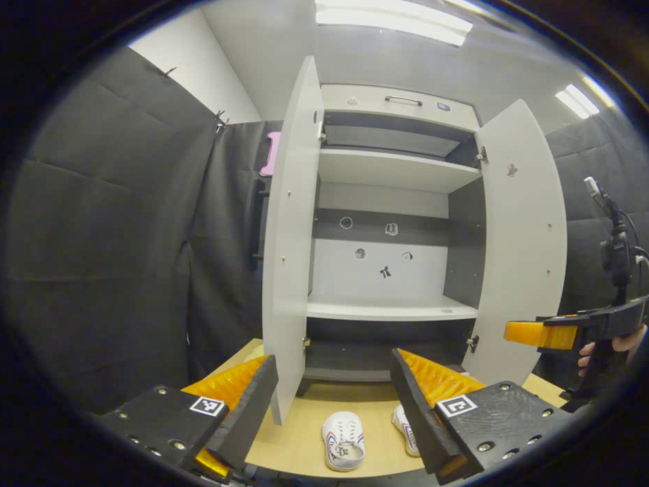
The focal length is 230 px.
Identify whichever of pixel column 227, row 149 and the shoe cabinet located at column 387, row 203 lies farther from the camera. Pixel column 227, row 149
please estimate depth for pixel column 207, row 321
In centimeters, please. Approx. 81.0 centimeters
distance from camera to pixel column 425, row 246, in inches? Approx. 29.7 inches
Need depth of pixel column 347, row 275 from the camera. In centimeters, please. Approx. 77.9 centimeters
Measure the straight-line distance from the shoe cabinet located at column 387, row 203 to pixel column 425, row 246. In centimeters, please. Approx. 22.9 centimeters
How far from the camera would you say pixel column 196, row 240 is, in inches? Approx. 33.5 inches
